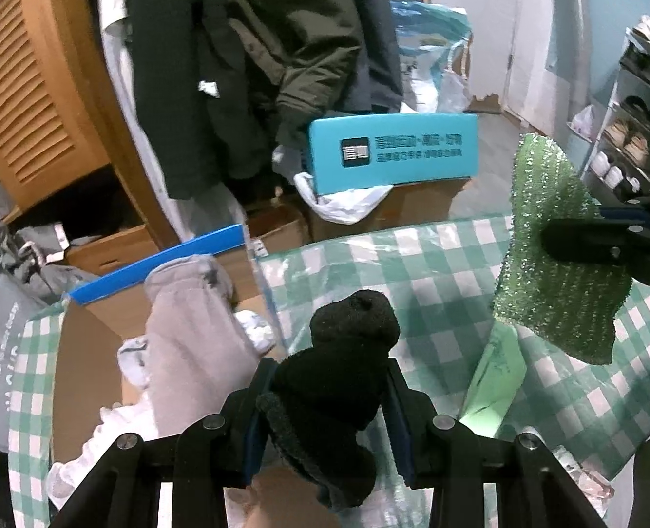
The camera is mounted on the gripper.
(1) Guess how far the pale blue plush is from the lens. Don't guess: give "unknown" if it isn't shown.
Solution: unknown
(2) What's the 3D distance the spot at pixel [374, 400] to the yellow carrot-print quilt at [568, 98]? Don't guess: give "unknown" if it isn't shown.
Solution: unknown
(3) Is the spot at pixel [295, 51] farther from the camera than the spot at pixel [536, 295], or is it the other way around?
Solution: the spot at pixel [295, 51]
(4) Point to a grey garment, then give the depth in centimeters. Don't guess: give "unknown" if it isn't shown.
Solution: [192, 320], 22.8 cm
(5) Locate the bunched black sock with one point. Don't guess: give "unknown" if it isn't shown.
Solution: [343, 364]
